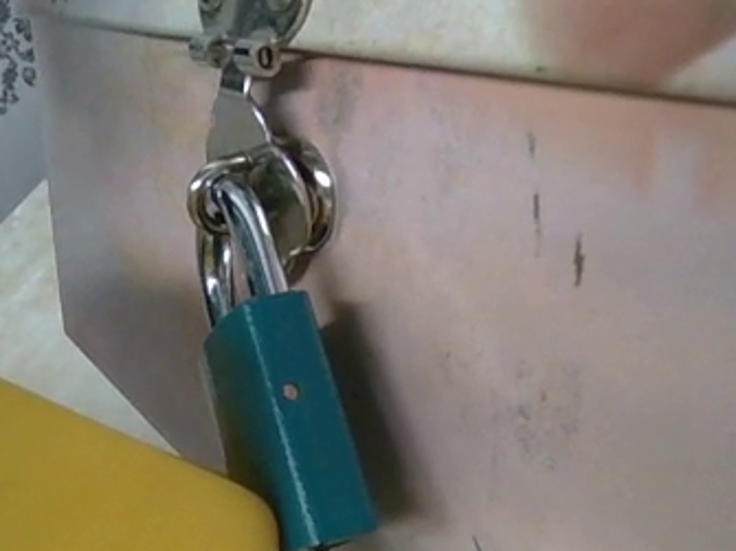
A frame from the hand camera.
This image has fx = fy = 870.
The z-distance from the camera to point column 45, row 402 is 0.062 meters.
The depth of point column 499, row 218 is 0.072 meters.
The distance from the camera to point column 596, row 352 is 0.065 meters.
